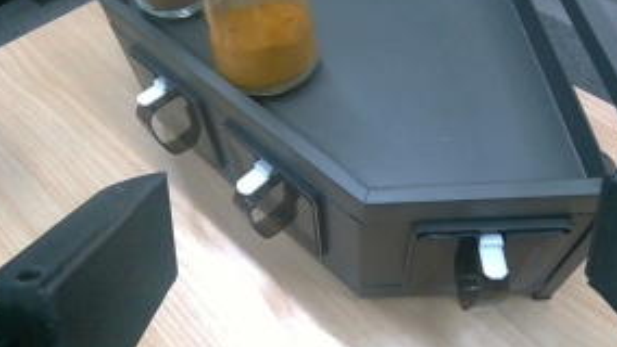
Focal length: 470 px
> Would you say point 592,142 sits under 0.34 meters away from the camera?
yes
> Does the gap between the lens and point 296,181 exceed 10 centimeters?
yes
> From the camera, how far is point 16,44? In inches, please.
I'd estimate 20.9 inches.
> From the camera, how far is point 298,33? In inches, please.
Looks like 10.2 inches.
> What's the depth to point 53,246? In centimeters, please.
Around 6.9 centimeters.
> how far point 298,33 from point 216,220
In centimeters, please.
About 18.0 centimeters apart.
